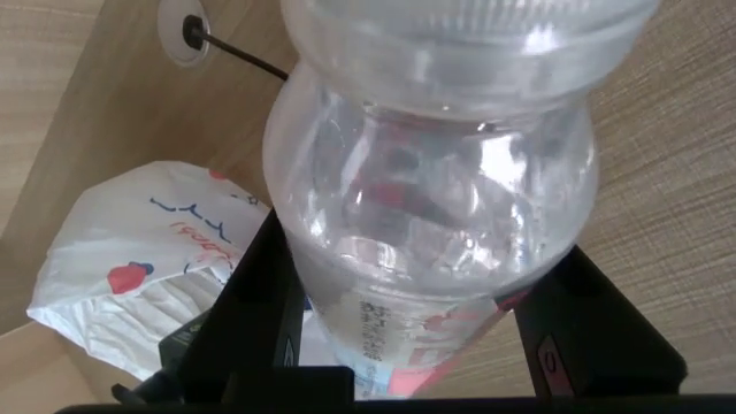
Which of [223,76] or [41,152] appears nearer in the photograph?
[223,76]

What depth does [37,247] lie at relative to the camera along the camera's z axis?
55.1cm

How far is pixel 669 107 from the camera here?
0.542 ft

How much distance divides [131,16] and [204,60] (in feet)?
0.300

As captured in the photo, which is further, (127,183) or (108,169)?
(108,169)

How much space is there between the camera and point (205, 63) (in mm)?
295

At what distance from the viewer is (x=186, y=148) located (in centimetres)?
33.3

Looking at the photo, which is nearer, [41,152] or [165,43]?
[165,43]

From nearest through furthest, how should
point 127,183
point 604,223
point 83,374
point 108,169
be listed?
point 604,223
point 127,183
point 108,169
point 83,374

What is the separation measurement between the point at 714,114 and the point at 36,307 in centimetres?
40.6

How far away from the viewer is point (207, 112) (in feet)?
1.011

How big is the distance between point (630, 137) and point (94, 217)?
0.322m

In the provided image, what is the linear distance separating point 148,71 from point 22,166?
0.763 feet

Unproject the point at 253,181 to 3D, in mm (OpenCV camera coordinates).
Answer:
(-93, -20, 301)

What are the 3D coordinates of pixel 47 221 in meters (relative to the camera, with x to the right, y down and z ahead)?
(-0.444, 0.022, 0.510)

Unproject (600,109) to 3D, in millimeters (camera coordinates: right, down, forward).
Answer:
(110, -46, 178)

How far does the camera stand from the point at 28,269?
0.586 m

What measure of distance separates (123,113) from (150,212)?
16.9 centimetres

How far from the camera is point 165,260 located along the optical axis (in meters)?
0.237

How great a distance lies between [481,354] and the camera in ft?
0.790

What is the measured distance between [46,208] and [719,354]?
0.688m

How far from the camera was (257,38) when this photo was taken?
26.4cm

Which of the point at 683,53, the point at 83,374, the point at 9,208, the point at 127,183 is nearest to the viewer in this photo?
the point at 683,53
